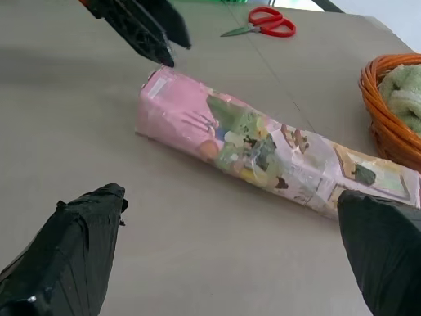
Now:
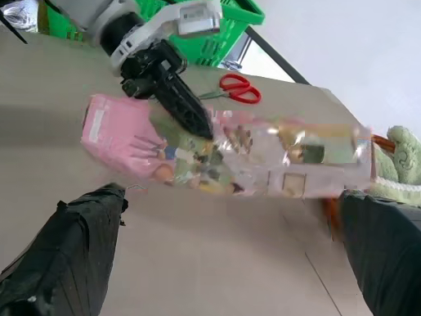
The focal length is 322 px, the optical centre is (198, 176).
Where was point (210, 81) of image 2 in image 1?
[238, 17]
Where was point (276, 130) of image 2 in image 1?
moved
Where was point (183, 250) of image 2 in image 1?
[216, 189]
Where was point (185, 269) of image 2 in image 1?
[220, 208]
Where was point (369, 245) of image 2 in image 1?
on the gripper
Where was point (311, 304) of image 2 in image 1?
hidden
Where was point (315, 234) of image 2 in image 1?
hidden
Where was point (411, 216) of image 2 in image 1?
on the gripper
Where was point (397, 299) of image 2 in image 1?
on the gripper
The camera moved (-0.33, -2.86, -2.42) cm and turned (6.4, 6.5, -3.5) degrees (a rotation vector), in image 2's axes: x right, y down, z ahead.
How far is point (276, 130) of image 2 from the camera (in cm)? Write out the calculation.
Same point in image 1: it moved, so can't triangulate
Estimated depth ~ 29.9 cm
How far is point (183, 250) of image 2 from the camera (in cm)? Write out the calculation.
Same point in image 1: (216, 189)
Lens distortion: small
Corrected for the turn = (216, 189) rotated by (-6.4, -6.5, 3.5) degrees = (177, 225)
Disparity in y = 225 - 250 = -25 px
Pixels from centre = 225 - 176 = 49 px
Depth = (focal length * move down - pixels from centre * move ahead) / disparity = (322 * (-2.86) - 49 * (-2.42)) / (-25) = (-920.92 - (-118.58)) / (-25) = -802.34 / (-25) = 32.1 cm
